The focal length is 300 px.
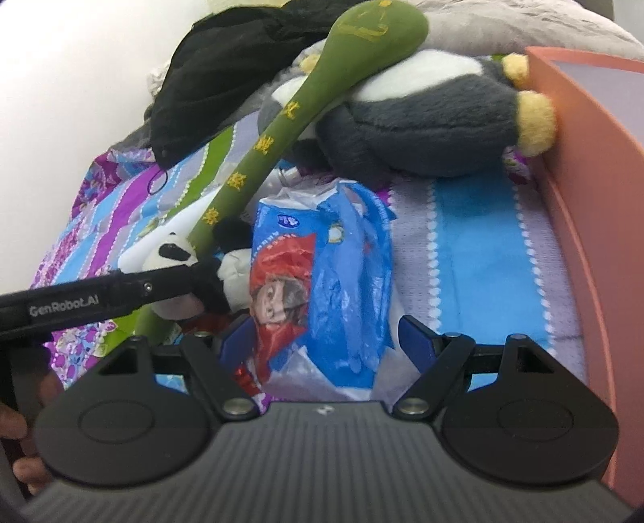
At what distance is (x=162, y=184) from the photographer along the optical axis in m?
0.497

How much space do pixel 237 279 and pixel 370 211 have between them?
10.8 cm

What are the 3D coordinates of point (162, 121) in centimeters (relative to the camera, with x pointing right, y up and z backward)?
(-31.8, 25.1, -48.1)

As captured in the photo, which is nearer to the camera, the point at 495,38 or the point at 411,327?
the point at 411,327

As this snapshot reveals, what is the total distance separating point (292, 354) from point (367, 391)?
1.60 inches

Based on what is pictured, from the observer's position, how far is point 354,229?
168 mm

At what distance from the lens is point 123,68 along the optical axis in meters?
1.206

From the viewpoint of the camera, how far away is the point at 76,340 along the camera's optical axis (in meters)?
0.297

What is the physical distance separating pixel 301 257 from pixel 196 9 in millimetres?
2186

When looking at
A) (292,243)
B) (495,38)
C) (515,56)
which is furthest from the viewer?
(495,38)

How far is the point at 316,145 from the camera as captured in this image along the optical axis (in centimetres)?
27.5

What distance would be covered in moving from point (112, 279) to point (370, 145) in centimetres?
21.7

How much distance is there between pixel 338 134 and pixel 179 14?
2079 mm

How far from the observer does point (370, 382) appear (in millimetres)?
129

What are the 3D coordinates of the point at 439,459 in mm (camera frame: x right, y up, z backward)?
(21, -40, -43)

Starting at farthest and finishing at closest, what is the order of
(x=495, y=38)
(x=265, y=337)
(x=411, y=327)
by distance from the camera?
(x=495, y=38), (x=265, y=337), (x=411, y=327)

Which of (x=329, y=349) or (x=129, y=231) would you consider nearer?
(x=329, y=349)

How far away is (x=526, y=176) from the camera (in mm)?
232

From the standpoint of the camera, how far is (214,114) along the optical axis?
480 millimetres

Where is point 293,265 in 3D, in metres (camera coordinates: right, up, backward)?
(-0.019, -0.009, -0.172)

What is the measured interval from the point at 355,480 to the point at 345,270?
0.388ft

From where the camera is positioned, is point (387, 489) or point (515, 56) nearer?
point (387, 489)

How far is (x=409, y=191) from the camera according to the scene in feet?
0.873
